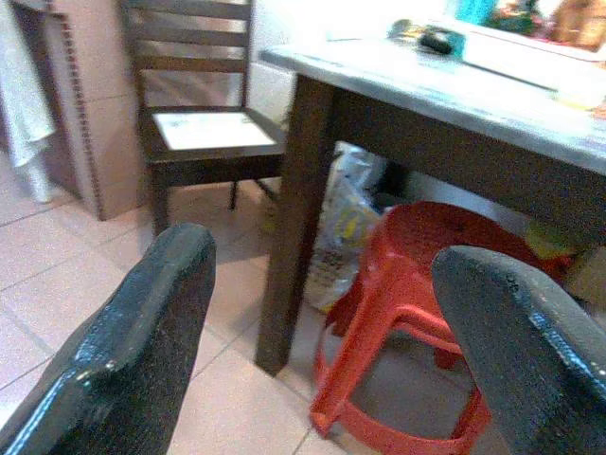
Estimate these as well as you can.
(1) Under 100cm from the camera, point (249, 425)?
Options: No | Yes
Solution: Yes
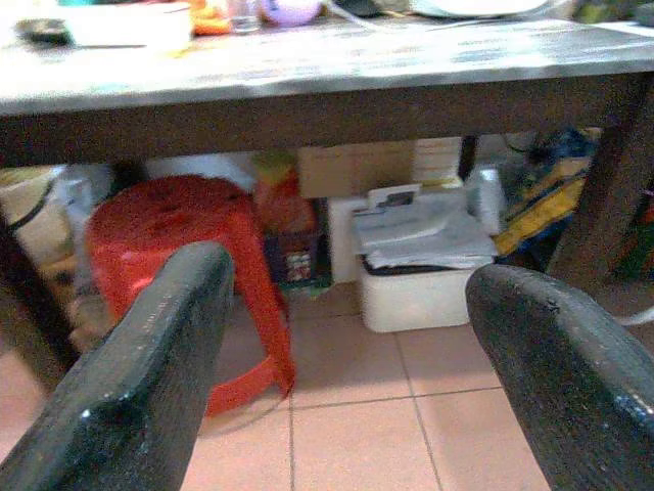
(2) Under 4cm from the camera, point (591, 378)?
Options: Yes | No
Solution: No
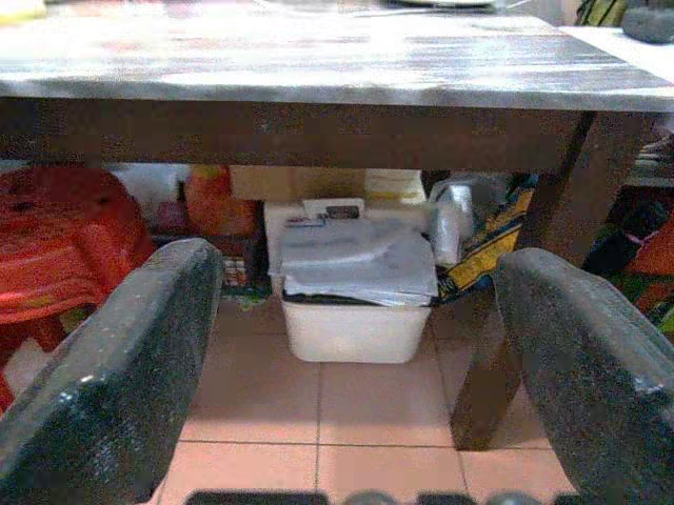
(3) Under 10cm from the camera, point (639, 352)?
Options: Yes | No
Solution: Yes
